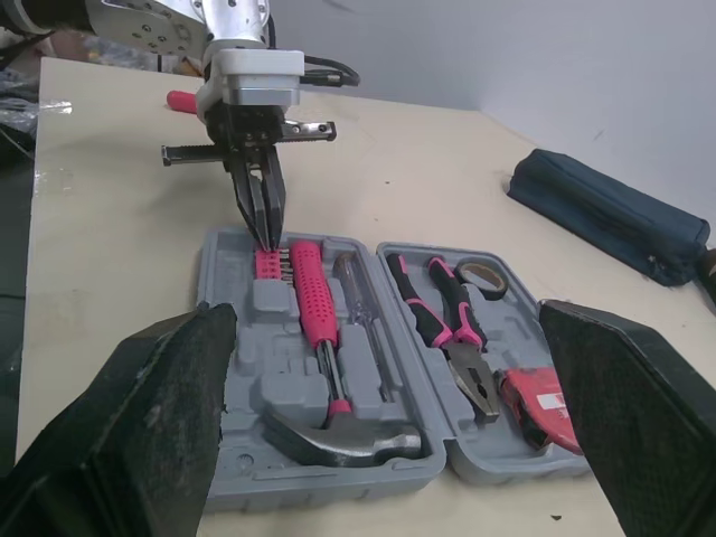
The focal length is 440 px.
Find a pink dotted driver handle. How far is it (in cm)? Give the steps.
Pixel: (317, 310)
Edge pixels: (297, 297), (329, 291)
Size in the image = √((329 - 297)² + (297 - 291)²) = 33 px
Physical size ≈ 2.1 cm
Depth = focal length · physical size / size in the image = 440 · 2.1 / 33 = 28.0 cm
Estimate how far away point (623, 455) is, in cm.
6.9
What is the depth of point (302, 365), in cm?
23.9
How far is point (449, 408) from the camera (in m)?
0.226
